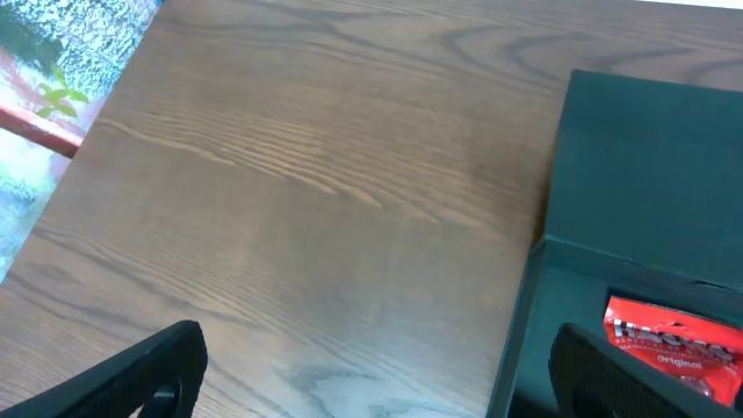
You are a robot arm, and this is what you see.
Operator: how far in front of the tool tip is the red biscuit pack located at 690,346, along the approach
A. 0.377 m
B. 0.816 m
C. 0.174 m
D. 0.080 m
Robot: C
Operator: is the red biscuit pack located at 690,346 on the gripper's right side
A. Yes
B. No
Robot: A
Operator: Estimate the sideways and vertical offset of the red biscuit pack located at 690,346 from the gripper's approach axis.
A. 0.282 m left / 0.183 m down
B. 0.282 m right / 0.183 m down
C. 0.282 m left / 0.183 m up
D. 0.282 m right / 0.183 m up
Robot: B
